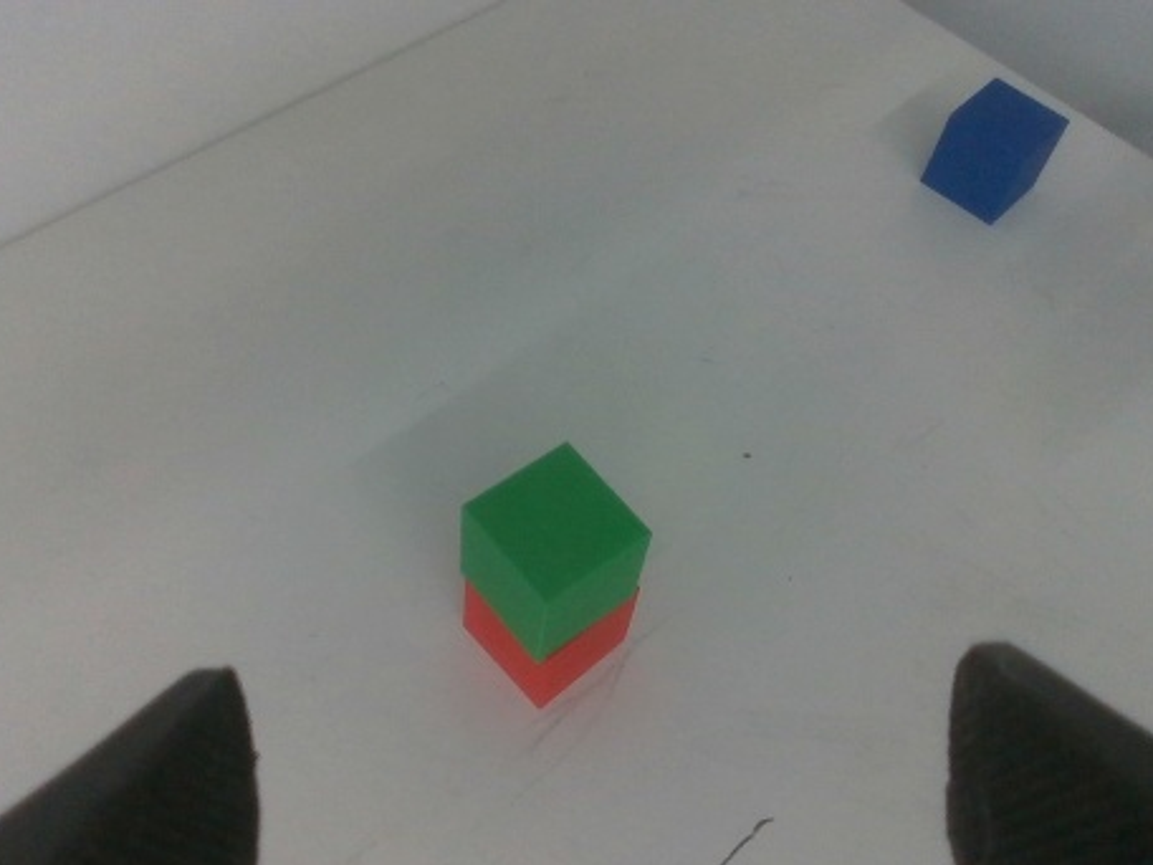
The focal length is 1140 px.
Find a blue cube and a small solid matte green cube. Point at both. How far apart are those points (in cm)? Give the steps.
Blue cube: pixel (1002, 135), depth ≈ 64.1 cm
Small solid matte green cube: pixel (552, 532), depth ≈ 39.2 cm
Difference in the image plane ≈ 32.0 cm
Depth difference = 64.1 − 39.2 = 24.9 cm
Straight-line distance = √(difference in the image plane² + depth difference²) = √(32.0² + 24.9²) = 40.5 cm
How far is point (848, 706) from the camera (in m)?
0.491
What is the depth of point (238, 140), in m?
0.670
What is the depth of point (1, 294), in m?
0.603
